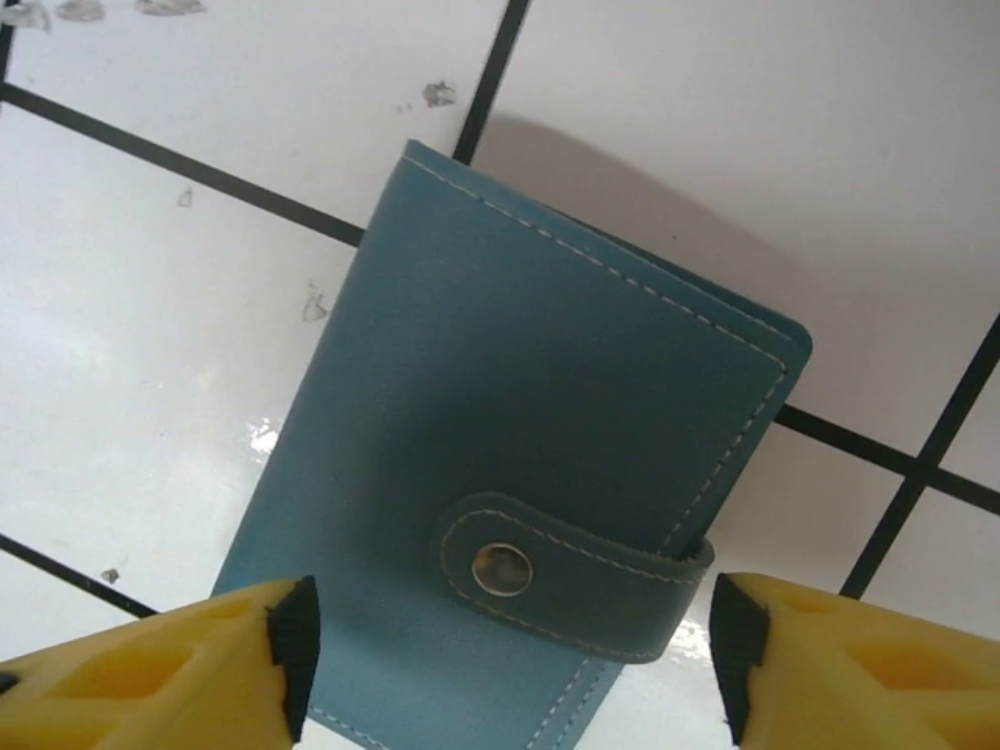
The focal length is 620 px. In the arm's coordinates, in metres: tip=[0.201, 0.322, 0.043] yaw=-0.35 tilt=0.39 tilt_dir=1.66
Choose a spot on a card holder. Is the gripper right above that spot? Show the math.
Card holder: pixel (532, 471)
Going straight down, the gripper lands at: (521, 584)
Gap right in the image ≈ 0.001 m
Gap up in the image ≈ 0.020 m
Image right, in the arm's axes = (cos(yaw), sin(yaw)) = (cos(-0.35), sin(-0.35)) = (0.939, -0.343)
Image up, in the arm's axes = (-sin(yaw), cos(yaw)) = (0.343, 0.939)
Move = gap right * image right + gap up * image up = 0.001 * (0.939, -0.343) + 0.020 * (0.343, 0.939) = (0.008, 0.018) m
Goal = tip + move = (0.201, 0.322) + (0.008, 0.018) = (0.209, 0.340) m
Length of the move = sqrt(0.008^2 + 0.018^2) = 0.01970 m
Lined up (within 0.02 m)? 0.01970 < 0.02, so yes
